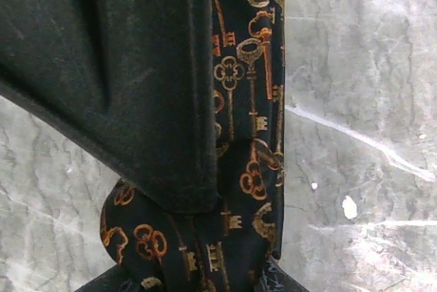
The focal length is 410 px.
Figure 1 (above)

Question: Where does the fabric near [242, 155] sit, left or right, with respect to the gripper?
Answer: right

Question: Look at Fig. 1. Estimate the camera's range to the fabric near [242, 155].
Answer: 0.116 m

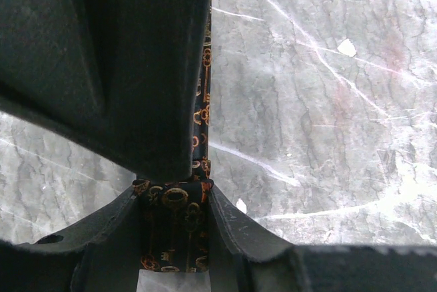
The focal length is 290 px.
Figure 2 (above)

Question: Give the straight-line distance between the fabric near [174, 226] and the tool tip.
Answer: 0.027 m

